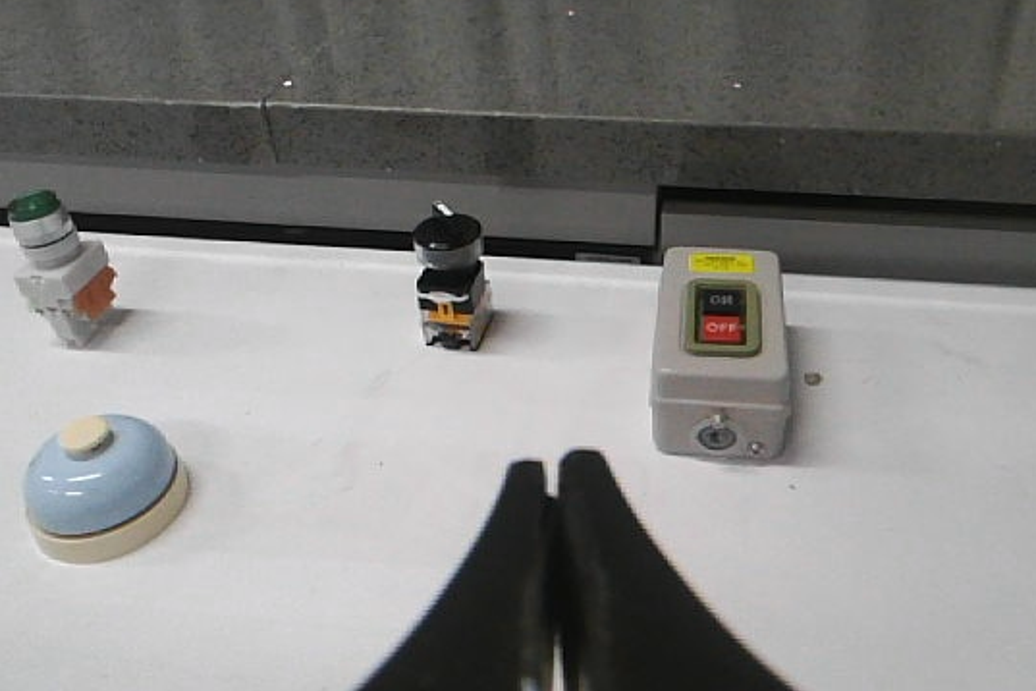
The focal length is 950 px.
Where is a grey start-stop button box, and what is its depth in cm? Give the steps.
Pixel: (718, 396)
Edges: (654, 350), (787, 357)
Span in the image = √((787 - 654)² + (357 - 350)²) = 133 px
Real span ≈ 5.6 cm
Depth = focal length × real span / span in the image = 950 × 5.6 / 133 = 40.0 cm
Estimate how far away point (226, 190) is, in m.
0.584
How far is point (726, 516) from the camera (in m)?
0.396
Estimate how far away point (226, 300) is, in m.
0.542
